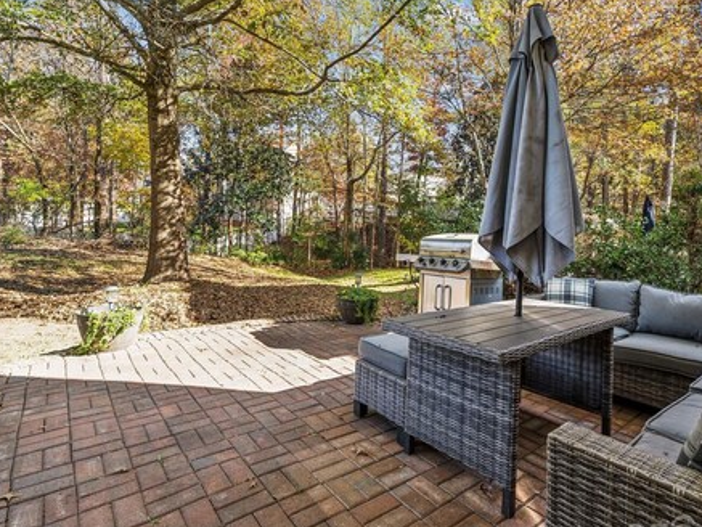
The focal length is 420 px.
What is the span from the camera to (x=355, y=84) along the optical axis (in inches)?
228

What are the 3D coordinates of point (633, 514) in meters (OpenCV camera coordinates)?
(0.78, 0.68, 1.13)

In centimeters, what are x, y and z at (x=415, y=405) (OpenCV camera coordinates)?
(37, 79, 241)

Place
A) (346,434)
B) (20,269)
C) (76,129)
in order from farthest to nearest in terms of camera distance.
(76,129) > (20,269) > (346,434)

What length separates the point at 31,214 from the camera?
47.0 feet

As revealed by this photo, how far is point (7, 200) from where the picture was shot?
45.4 ft

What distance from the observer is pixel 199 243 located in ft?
35.2

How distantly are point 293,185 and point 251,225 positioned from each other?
1.52m

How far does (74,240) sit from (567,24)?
1226 cm

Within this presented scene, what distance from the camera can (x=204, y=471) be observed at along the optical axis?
240cm

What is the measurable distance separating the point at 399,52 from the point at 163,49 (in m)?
3.88

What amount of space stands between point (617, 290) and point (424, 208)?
7.91 m

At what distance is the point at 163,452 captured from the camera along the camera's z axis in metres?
2.60

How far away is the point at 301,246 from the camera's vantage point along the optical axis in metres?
12.4

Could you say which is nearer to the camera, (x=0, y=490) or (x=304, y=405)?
(x=0, y=490)

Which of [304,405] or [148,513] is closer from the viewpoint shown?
[148,513]

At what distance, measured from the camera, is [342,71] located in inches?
258

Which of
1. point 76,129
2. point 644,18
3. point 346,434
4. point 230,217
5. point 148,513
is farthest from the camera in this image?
point 76,129

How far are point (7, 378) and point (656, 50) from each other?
8765 mm

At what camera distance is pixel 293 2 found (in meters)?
5.84

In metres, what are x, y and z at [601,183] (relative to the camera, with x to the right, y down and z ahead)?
(9.47, -3.01, 14.84)

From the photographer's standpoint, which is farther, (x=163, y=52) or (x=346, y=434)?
(x=163, y=52)

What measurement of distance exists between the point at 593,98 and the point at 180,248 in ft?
23.7
